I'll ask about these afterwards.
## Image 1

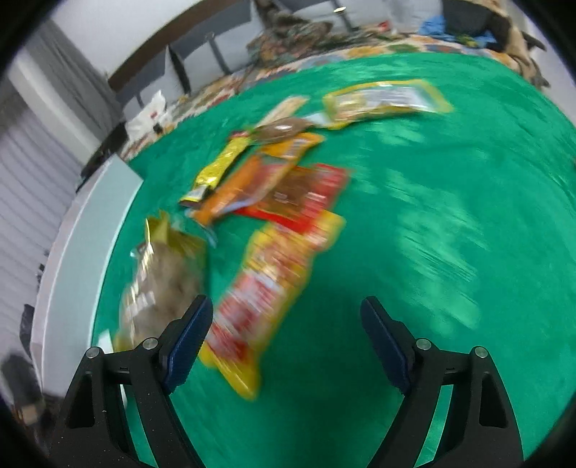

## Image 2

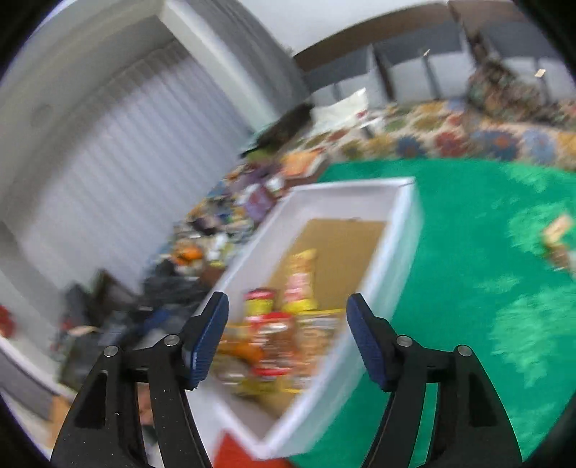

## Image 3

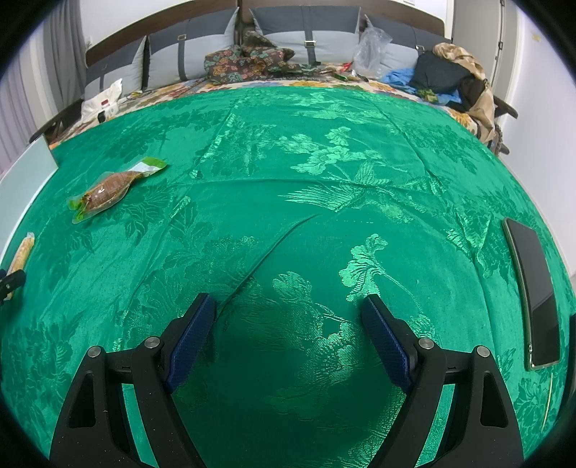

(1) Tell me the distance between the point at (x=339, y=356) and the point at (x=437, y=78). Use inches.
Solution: 47.3 inches
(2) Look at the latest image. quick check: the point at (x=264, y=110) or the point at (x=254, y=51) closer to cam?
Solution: The point at (x=264, y=110)
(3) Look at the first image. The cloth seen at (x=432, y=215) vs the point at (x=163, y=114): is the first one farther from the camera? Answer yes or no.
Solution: No
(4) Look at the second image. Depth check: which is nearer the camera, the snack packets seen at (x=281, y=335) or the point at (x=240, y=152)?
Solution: The snack packets seen at (x=281, y=335)
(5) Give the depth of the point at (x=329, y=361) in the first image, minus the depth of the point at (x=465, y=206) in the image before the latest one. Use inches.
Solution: -8.1 inches
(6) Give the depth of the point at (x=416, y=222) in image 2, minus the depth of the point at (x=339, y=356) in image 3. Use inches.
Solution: 11.4 inches
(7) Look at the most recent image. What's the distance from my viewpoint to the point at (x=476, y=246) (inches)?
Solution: 5.4 inches
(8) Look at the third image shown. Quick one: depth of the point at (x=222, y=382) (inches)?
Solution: 3.6 inches
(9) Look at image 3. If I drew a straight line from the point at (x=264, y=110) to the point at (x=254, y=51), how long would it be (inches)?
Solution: 34.6 inches
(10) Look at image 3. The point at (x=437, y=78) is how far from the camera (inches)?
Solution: 25.5 inches
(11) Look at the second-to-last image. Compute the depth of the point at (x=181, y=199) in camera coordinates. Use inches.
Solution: 106.5 inches
